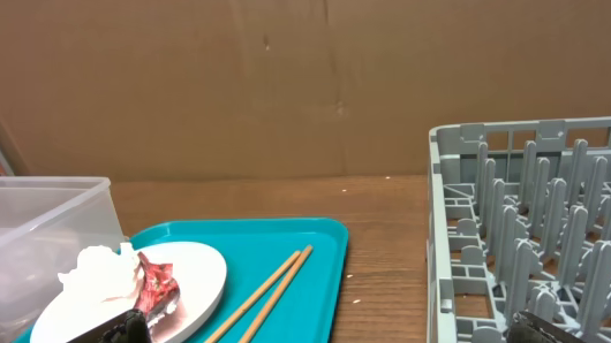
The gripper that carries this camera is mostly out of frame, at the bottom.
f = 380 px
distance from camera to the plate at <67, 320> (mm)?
377 mm
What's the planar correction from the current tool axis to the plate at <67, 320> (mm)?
265 mm left, 203 mm down
